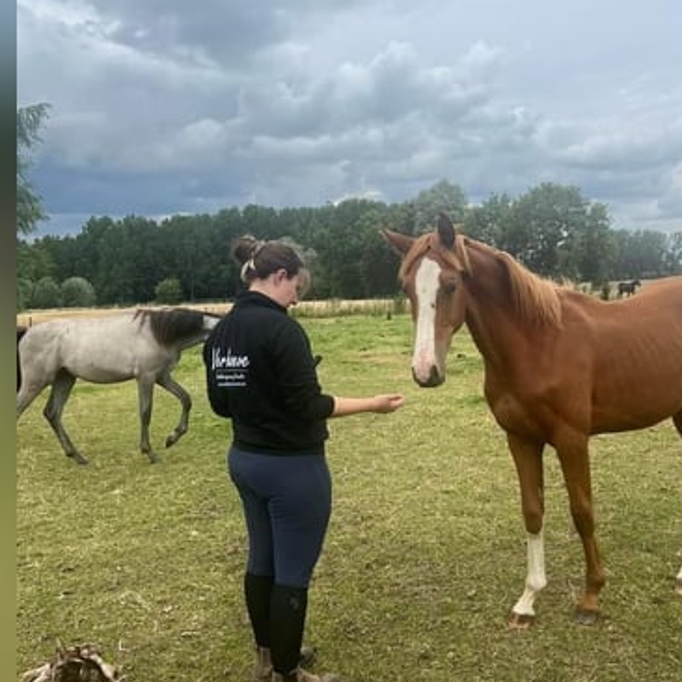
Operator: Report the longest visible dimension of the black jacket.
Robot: 0.58 m.
